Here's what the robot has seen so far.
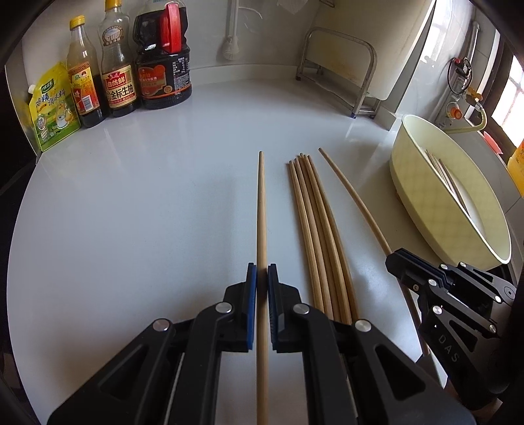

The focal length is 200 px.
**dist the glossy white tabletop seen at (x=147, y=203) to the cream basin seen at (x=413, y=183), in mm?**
296 millimetres.

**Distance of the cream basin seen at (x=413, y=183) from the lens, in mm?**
184 millimetres.

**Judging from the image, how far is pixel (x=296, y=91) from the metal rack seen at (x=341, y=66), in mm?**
123 millimetres.

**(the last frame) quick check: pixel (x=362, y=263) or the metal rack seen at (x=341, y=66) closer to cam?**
Pixel (x=362, y=263).

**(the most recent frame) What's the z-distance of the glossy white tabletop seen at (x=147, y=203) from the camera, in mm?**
181 millimetres.

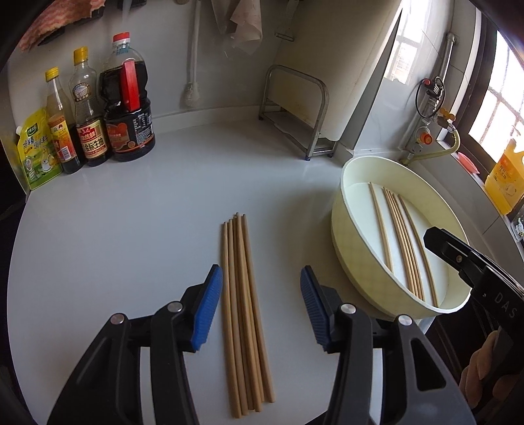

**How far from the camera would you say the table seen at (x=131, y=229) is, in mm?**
238 millimetres.

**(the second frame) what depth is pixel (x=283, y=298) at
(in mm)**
216 millimetres.

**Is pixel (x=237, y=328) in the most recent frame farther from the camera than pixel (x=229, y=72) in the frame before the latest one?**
No.

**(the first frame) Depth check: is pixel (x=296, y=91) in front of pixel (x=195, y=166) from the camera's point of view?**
No.

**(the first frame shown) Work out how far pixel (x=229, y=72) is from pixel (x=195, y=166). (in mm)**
316 millimetres.

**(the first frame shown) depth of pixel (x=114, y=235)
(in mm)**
156 millimetres.

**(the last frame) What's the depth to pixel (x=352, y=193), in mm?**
316 millimetres.

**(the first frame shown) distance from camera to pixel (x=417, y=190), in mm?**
178 millimetres.

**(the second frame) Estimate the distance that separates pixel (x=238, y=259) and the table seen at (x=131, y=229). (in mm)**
157 millimetres.

